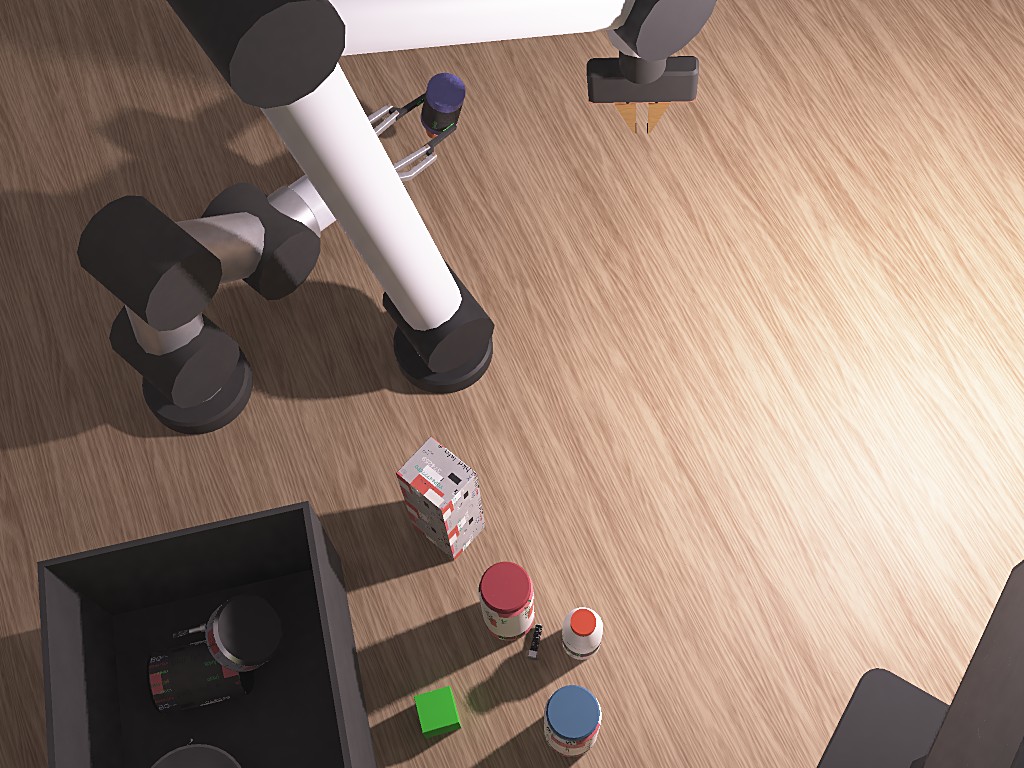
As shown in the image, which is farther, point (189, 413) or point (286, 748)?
point (189, 413)

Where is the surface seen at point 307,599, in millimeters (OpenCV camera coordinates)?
(-258, 272, 1451)

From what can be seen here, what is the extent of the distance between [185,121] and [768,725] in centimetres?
122.2

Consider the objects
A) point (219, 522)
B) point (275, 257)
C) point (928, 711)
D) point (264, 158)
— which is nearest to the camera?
point (219, 522)

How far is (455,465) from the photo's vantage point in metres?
1.318

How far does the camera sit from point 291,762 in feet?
4.485

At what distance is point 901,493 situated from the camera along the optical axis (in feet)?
4.895

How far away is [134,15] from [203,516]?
887 mm

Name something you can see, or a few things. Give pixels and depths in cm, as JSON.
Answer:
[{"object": "bolt", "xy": [535, 643], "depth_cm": 141.0}, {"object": "jar", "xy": [507, 600], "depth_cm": 130.2}]

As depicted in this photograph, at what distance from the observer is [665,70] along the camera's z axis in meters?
1.300

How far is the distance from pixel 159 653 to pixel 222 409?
0.333 m

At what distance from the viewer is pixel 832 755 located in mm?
1346

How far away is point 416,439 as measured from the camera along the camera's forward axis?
1.544 metres

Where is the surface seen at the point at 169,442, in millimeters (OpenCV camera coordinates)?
(-462, 79, 1552)

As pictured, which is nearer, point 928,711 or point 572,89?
point 928,711

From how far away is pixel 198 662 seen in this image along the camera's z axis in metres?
1.347

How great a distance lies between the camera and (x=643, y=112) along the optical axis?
5.794ft

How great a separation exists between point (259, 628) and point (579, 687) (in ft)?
1.244
